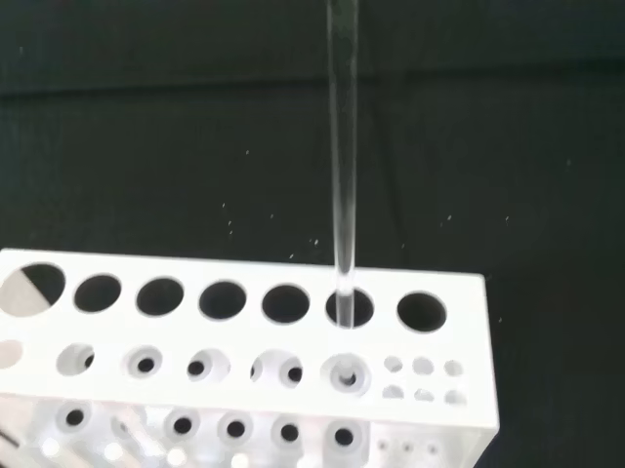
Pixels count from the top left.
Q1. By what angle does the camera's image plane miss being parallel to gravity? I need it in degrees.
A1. 55

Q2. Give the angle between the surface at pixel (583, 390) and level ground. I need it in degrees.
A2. 0

